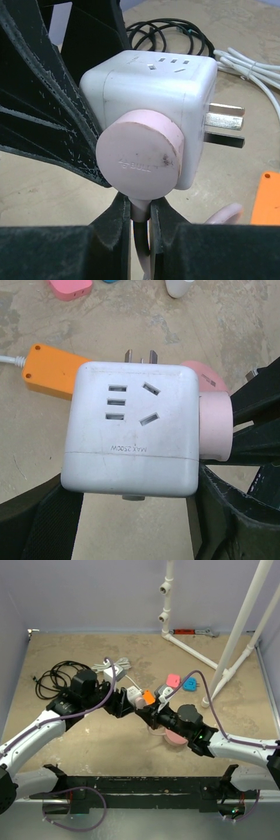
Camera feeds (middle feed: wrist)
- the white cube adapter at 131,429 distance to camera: 10.4 cm
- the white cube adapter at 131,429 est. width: 5.5 cm
